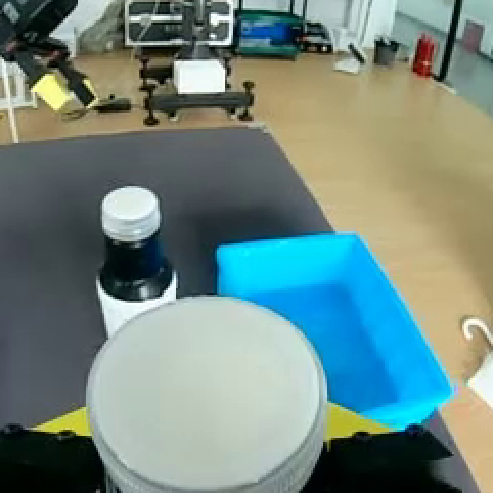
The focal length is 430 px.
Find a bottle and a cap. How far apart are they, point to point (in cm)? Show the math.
Bottle: pixel (138, 277), depth: about 31.3 cm
Cap: pixel (131, 215), depth: about 28.3 cm
Gap across the image: about 4.3 cm
Depth gap = 31.3 - 28.3 = 3.0 cm
Total distance = sqrt(gap across the image^2 + depth gap^2) = sqrt(4.3^2 + 3.0^2) = 5.2 cm
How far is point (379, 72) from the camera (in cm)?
378.1
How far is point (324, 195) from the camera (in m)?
2.098
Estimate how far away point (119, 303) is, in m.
0.316
